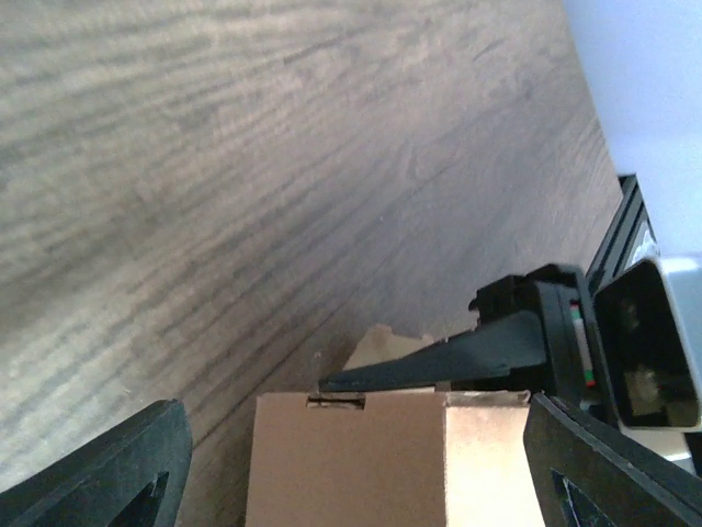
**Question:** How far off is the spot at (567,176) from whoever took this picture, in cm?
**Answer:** 45.2 cm

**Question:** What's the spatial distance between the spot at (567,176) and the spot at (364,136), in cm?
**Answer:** 29.1 cm

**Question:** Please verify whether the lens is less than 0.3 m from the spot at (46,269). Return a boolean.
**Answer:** True

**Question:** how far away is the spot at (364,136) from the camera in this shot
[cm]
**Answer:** 26.0 cm

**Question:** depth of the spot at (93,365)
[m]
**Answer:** 0.156 m

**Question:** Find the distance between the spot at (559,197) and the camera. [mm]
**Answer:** 434 mm

